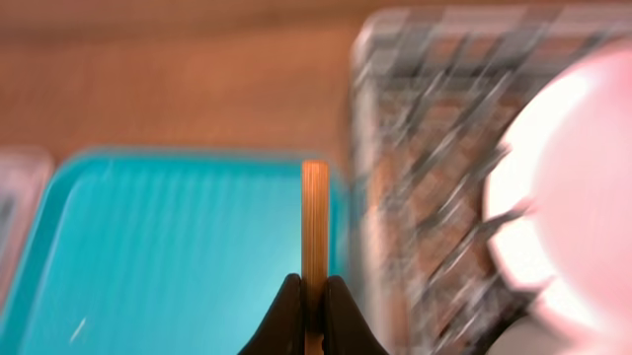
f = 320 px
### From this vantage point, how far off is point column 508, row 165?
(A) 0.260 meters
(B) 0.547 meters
(A)

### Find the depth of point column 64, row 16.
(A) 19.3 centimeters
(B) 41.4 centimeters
(B)

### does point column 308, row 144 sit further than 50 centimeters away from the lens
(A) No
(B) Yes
(A)

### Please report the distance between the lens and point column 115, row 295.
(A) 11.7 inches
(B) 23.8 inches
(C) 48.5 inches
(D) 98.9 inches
(A)

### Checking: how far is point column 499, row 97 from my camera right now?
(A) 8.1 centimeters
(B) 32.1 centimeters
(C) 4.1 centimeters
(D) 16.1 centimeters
(B)

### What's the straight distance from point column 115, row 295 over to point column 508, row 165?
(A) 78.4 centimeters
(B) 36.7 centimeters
(B)

